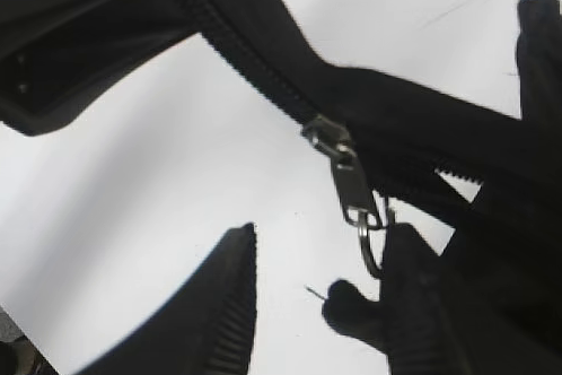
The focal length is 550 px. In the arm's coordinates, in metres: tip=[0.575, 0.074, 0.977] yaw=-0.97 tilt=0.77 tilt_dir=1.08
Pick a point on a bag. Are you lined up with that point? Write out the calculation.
Bag: at (520, 341)
Where the gripper would land if it went straight down: (463, 281)
Gap right in the picture ≈ 0.043 m
Gap up in the picture ≈ -0.011 m
Picture right, in the arm's axes = (cos(yaw), sin(yaw)) = (cos(-0.97), sin(-0.97)) = (0.565, -0.825)
Picture up, in the arm's axes = (-sin(yaw), cos(yaw)) = (0.825, 0.565)
Move = gap right × picture right + gap up × picture up = 0.043 × (0.565, -0.825) + (-0.011) × (0.825, 0.565) = (0.015, -0.042) m
New position = tip + move = (0.575, 0.074) + (0.015, -0.042) = (0.590, 0.032) m
Length of the move = √(0.015² + (-0.042)²) = 0.045 m
Lined up (within 0.02 m)? 0.045 ≥ 0.02, so no
